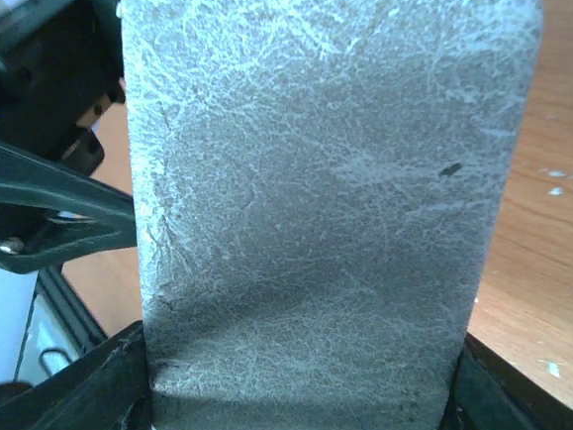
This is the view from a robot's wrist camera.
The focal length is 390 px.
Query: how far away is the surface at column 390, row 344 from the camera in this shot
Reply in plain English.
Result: Estimated at 8.0cm.
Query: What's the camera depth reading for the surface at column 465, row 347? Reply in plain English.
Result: I'd say 8.1cm.
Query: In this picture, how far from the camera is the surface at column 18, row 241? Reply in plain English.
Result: Around 14.7cm.
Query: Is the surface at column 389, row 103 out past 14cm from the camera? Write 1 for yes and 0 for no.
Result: 0
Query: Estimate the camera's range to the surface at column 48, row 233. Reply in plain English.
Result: I'd say 15.1cm.
